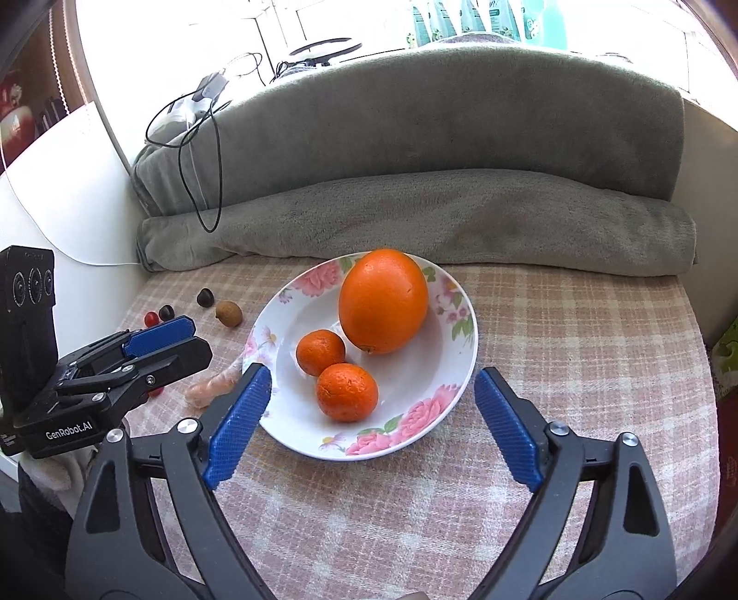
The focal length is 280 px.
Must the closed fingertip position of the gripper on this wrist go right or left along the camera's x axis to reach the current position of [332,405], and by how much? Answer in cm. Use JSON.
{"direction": "left", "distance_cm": 2.4}

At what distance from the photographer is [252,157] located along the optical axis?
0.299 meters

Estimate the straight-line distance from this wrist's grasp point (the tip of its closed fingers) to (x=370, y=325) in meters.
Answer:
0.055

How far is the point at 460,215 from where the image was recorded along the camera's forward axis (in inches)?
9.57

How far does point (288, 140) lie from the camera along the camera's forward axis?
273 millimetres

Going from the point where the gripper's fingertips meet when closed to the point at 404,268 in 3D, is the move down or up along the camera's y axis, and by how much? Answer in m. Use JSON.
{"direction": "up", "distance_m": 0.052}

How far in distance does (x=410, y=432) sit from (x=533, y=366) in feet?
0.352

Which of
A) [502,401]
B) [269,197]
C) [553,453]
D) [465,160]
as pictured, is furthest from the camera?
[269,197]

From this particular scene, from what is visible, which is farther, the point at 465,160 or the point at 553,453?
the point at 465,160

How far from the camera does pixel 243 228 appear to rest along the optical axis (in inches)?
12.66

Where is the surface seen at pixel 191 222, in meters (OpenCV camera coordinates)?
(-0.289, -0.111, 0.383)

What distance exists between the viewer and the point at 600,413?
137 mm

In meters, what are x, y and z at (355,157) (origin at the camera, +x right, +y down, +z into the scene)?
(-0.015, -0.139, 0.271)

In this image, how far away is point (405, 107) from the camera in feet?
0.716

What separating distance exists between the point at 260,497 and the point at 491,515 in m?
0.157

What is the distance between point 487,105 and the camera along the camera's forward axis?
192 mm

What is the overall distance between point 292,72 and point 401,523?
1.461 ft

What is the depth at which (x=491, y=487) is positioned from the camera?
0.132m

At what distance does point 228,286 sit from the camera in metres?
0.341

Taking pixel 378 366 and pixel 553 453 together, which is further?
pixel 378 366

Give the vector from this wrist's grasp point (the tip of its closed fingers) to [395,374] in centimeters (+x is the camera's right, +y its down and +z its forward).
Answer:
(1.7, 2.4, 7.1)

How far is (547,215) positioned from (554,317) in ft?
0.295

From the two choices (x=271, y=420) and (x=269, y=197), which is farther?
(x=269, y=197)

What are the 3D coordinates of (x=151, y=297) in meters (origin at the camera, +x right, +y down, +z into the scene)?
(-0.383, 0.010, 0.390)

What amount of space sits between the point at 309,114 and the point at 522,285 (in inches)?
10.47

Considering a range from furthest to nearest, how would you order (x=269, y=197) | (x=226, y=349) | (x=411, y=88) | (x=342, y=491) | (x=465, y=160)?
(x=269, y=197)
(x=226, y=349)
(x=465, y=160)
(x=411, y=88)
(x=342, y=491)

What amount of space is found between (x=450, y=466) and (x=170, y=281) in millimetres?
487
